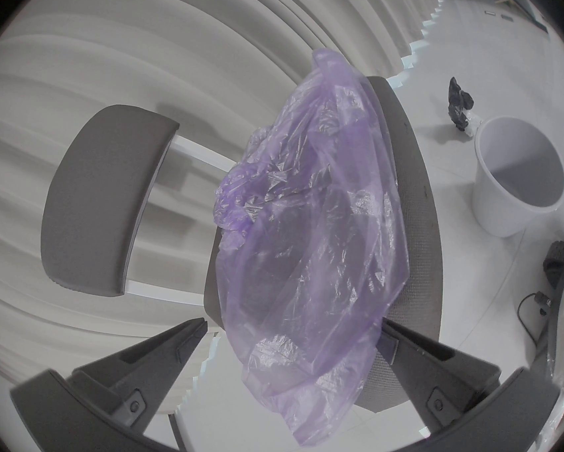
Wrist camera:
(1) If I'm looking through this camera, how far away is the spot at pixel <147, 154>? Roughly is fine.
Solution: That's 0.28 meters.
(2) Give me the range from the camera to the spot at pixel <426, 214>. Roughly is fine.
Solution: It's about 0.10 meters away.
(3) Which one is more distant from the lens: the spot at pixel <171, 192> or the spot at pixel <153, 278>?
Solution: It would be the spot at pixel <153, 278>.
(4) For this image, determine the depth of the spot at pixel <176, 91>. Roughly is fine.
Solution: Around 0.33 meters.
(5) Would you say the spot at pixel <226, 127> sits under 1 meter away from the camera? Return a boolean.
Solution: true
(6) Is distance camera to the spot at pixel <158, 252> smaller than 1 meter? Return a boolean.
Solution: true
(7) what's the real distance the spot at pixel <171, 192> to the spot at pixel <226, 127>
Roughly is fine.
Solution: Close to 0.24 meters.
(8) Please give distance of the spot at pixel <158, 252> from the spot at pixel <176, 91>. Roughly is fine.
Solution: Best guess: 0.49 meters.
